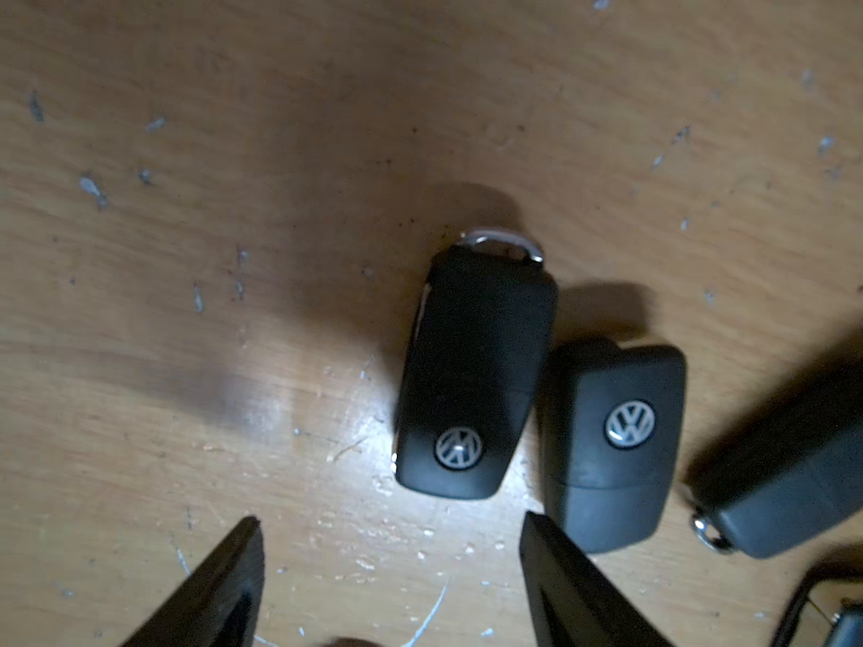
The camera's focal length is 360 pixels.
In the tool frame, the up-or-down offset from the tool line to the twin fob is 19mm up.
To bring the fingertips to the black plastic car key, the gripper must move 21mm to the right, 40mm up and 12mm forward.
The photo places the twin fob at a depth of 96mm.
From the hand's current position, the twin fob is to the right.
